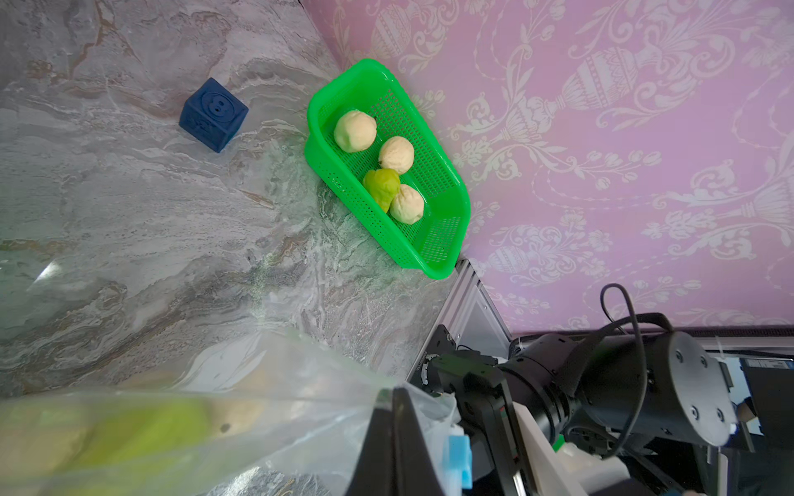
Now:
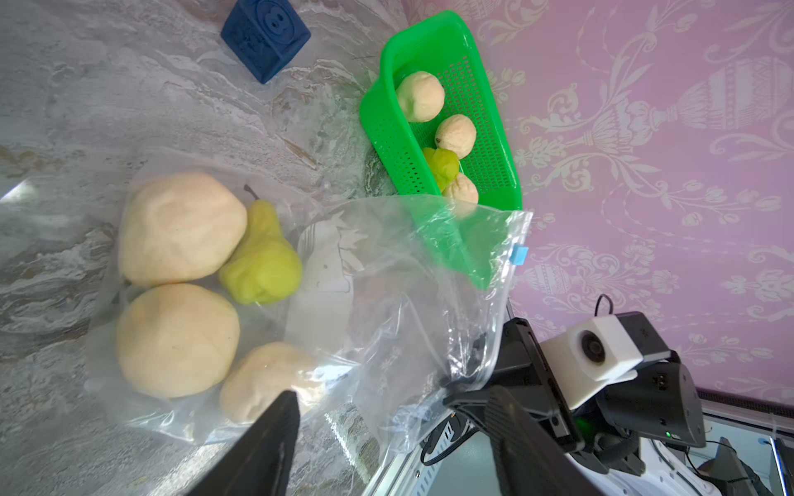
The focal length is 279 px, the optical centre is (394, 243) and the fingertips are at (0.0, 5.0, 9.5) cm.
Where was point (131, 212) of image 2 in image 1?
[129, 270]
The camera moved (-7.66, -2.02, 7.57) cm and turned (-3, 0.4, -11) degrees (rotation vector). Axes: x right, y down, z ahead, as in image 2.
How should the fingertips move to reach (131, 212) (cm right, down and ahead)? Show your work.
Same point in image 1: (129, 270)
Lens distortion: small, but non-square pixels can throw off triangulation
Estimated depth ≈ 18.7 cm
Right of the camera = (x − centre x) × depth / focal length = (131 − 394) × 18.7 / 279 = -17.6 cm
Down from the camera = (y − centre y) × depth / focal length = (212 − 243) × 18.7 / 279 = -2.1 cm
From the fingertips = (right, down, depth) − fingertips = (-17.6, -2.1, 18.7) − (0.0, 5.0, 9.5) = (-17.6, -7.1, 9.2) cm
If I closed now, would that point be between the fingertips? no
